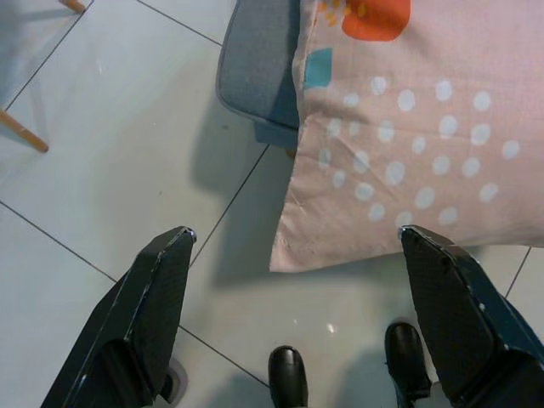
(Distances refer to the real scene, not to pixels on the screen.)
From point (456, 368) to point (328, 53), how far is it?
25.6 cm

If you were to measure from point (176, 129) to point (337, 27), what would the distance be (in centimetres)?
62.7

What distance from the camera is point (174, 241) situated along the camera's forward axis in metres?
0.095

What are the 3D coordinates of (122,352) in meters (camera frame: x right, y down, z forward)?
(-0.030, 0.030, 0.068)

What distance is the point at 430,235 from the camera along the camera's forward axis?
0.100 m

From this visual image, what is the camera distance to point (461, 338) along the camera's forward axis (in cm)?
7.7

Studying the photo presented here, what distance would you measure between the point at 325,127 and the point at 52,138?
2.708ft

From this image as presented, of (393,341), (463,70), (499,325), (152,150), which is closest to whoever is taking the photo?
(499,325)

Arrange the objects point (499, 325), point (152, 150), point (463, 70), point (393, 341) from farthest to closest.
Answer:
1. point (152, 150)
2. point (393, 341)
3. point (463, 70)
4. point (499, 325)

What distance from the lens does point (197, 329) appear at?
0.719 metres

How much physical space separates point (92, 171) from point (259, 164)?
40.4 cm

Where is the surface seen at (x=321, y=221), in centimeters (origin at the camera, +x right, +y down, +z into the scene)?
(4.0, 1.7, 29.1)

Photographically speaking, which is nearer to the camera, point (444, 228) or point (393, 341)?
point (444, 228)

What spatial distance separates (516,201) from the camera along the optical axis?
0.845 ft

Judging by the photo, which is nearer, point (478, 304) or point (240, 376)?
point (478, 304)

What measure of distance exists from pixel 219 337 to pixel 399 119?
610mm

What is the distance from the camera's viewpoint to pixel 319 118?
0.924ft

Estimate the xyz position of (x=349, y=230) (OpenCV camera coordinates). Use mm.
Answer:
(62, 24, 283)

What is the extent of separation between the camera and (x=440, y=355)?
8.6 centimetres

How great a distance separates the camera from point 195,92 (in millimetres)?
854

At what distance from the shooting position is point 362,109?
259 millimetres

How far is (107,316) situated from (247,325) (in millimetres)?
687

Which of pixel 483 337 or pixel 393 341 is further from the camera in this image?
pixel 393 341
